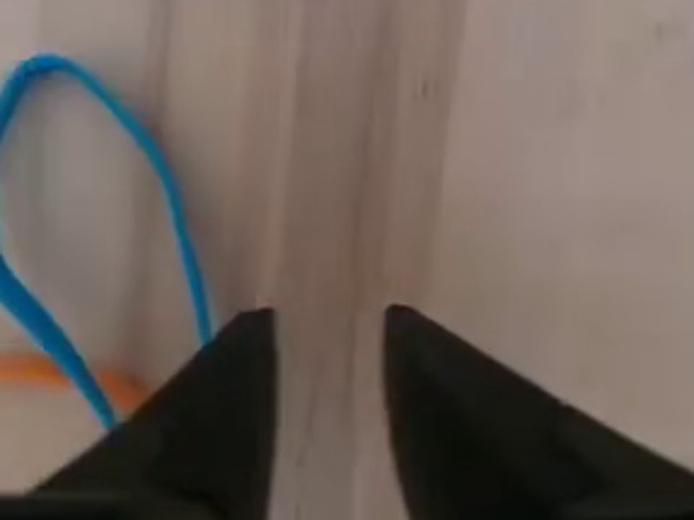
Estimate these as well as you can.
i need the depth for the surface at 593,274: Around 14 cm.
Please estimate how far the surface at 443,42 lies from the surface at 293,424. It's about 7 cm.
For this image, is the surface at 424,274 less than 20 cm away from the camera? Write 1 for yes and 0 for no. 1
